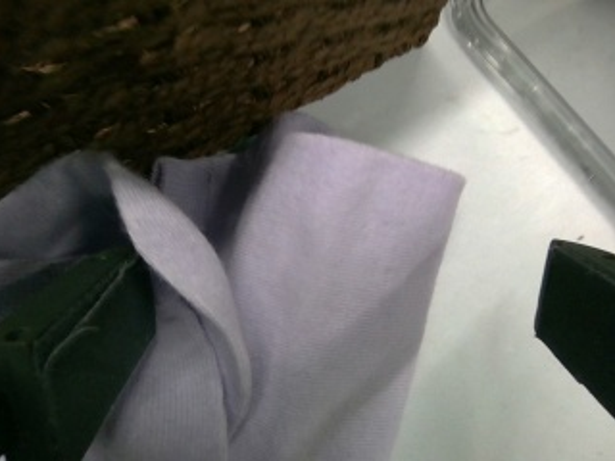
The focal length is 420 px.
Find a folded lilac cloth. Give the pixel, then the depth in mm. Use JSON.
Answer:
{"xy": [319, 289], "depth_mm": 102}

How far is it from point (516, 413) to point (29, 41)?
150 millimetres

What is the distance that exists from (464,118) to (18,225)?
0.483 feet

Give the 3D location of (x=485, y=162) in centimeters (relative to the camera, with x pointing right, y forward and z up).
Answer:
(6.6, 15.4, 2.5)

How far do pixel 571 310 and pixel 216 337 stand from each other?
69 mm

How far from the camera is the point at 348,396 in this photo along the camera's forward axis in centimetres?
9.5

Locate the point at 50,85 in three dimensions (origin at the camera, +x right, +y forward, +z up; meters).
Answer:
(-0.049, 0.079, 0.028)

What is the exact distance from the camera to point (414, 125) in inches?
6.08

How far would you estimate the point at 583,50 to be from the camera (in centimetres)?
18.4

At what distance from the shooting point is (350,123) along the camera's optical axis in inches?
5.90

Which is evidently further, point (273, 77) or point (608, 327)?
point (273, 77)

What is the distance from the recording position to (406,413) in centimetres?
12.0

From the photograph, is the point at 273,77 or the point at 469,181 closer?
the point at 273,77

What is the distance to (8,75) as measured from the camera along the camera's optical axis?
6.9cm

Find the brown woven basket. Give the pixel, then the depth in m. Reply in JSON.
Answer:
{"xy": [135, 77], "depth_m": 0.092}

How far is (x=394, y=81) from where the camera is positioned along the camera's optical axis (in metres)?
0.160

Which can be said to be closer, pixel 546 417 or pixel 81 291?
pixel 81 291

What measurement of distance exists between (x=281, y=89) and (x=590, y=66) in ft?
0.478

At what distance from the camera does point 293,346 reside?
0.089m
